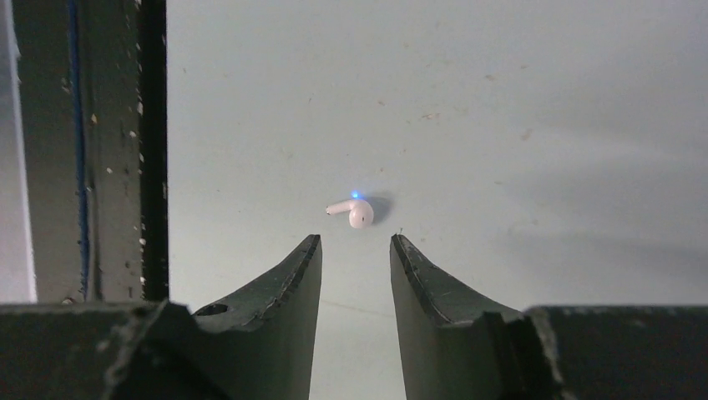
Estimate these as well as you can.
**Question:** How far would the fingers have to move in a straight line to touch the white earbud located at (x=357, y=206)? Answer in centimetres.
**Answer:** 8.2

